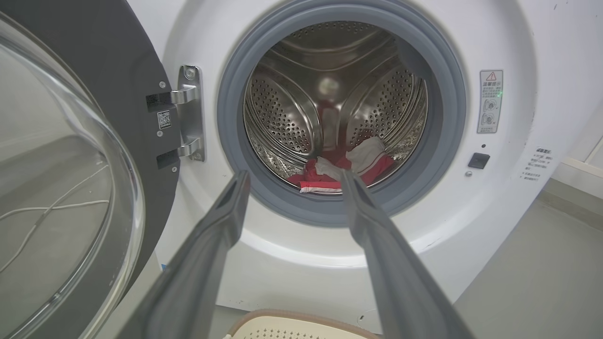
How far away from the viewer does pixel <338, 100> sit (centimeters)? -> Roughly 69.5 centimeters from the viewpoint.
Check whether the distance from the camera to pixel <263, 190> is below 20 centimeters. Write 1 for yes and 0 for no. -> 0
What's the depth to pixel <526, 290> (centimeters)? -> Around 69.4 centimeters.
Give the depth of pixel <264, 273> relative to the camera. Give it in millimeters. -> I'd estimate 453 millimeters.
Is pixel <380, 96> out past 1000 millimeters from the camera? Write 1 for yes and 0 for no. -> 0
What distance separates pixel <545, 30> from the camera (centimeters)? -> Depth: 22.6 centimeters.
